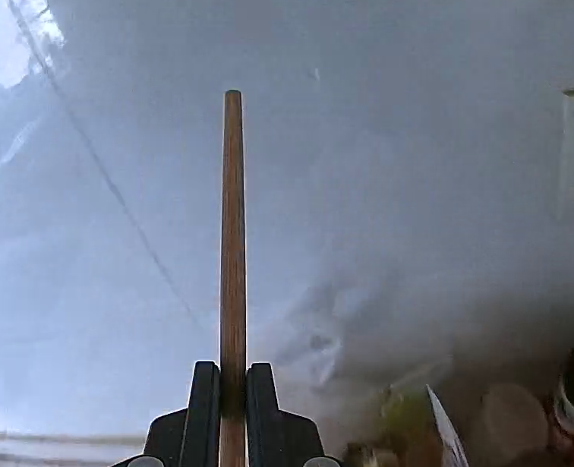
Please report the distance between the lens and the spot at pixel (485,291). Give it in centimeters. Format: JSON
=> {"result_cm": 28.0}
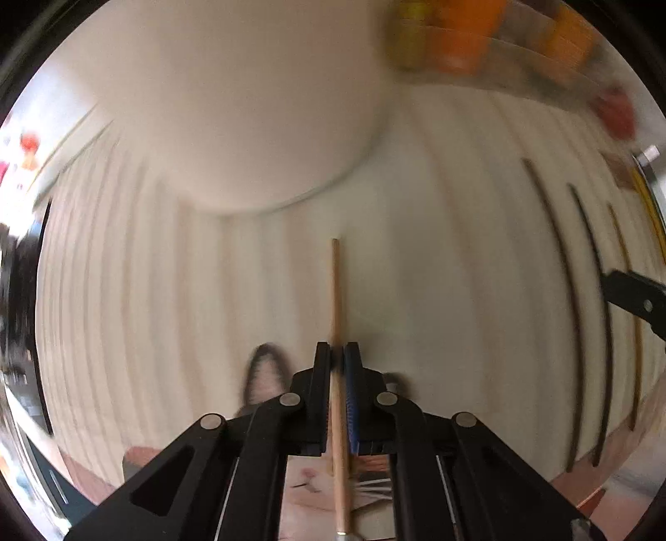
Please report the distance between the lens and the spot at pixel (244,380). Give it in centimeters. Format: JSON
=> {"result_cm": 13.4}
